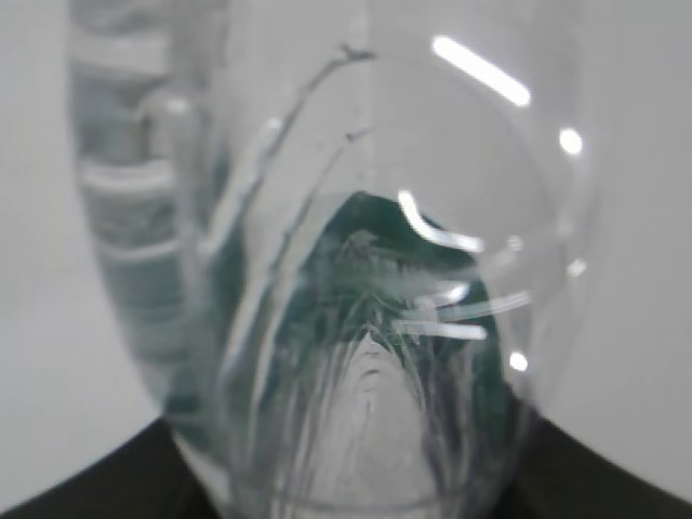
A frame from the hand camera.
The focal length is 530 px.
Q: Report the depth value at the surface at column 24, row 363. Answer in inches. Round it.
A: 11 in.
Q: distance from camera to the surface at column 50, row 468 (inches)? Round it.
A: 12 in.
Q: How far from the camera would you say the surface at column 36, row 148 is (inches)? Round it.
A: 10 in.
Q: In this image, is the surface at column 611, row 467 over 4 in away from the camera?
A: No.
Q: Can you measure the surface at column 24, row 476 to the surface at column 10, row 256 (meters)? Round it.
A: 0.12 m.
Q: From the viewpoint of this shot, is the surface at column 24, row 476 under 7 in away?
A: No.
